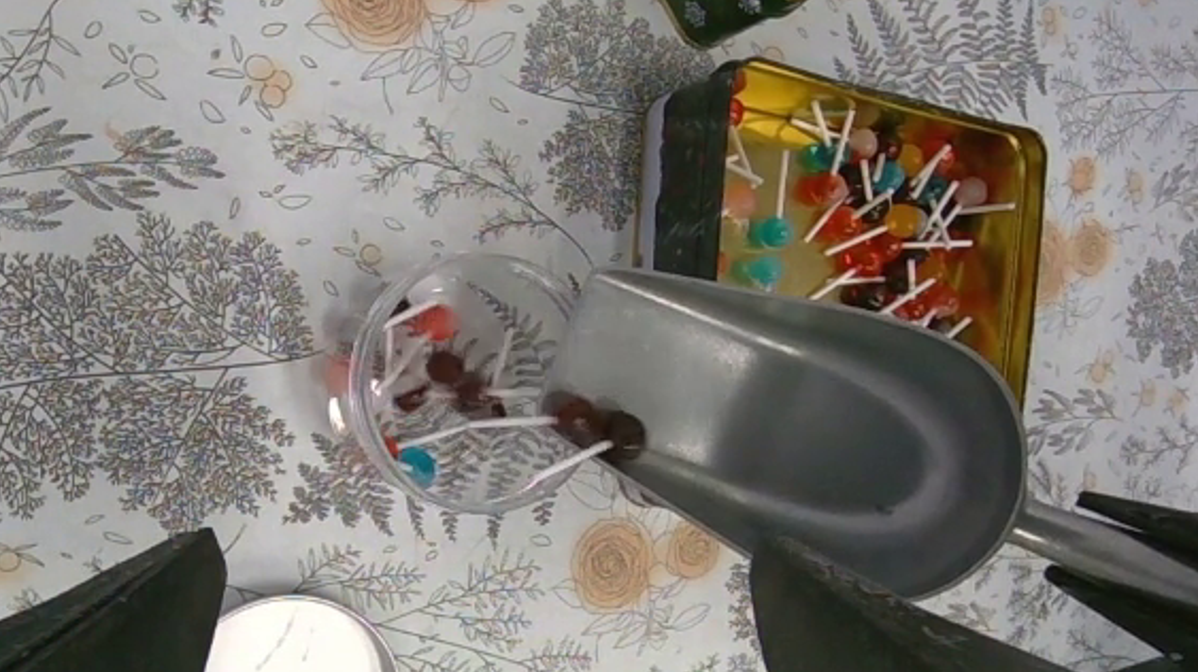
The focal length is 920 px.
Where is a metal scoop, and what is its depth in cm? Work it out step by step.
Location: (835, 441)
Endpoints: (946, 588), (1003, 381)
Size in pixels = sqrt((1003 - 946)**2 + (588 - 381)**2) = 215 px
Actual size ~ 5.9 cm
Depth = focal length * actual size / size in pixels = 920 * 5.9 / 215 = 25.2 cm
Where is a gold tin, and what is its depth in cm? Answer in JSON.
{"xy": [690, 239], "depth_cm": 33.8}
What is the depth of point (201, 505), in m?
0.314
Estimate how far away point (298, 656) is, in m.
0.329
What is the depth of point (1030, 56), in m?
0.459
